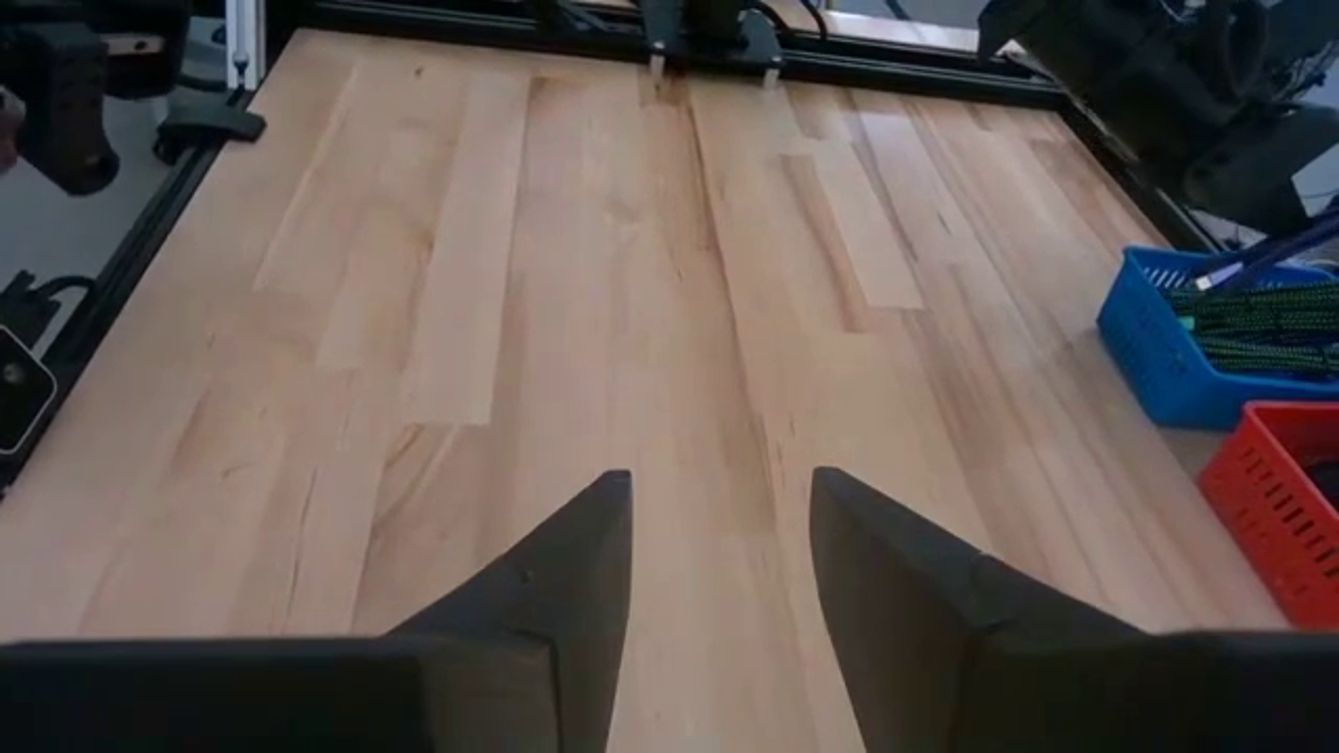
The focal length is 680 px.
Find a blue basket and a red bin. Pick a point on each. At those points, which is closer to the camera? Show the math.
Blue basket: at (1193, 396), depth ≈ 38.0 cm
Red bin: at (1271, 505), depth ≈ 34.0 cm
Comparison: 34.0 < 38.0
Closer: red bin
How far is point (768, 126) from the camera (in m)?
0.575
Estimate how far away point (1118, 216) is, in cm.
56.7
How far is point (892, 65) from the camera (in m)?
0.654
